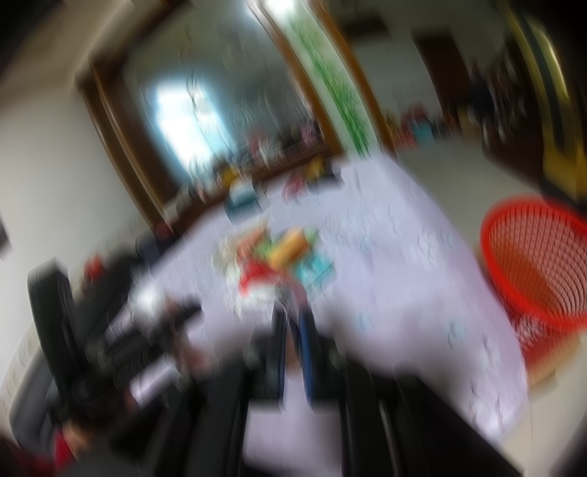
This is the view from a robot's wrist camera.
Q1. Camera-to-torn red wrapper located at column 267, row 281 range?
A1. 0.13 m.

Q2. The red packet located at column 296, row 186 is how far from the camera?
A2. 0.76 m.

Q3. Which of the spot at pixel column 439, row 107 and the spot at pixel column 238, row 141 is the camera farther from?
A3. The spot at pixel column 439, row 107.

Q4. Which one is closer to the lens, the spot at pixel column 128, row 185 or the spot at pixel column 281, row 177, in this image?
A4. The spot at pixel column 281, row 177.

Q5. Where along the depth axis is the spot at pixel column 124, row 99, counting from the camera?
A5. 1.05 m.

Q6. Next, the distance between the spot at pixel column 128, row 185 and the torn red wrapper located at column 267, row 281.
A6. 1.87 m.

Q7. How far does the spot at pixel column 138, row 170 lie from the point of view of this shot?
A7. 1.31 m.

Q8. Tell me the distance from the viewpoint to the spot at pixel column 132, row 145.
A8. 1.21 m.

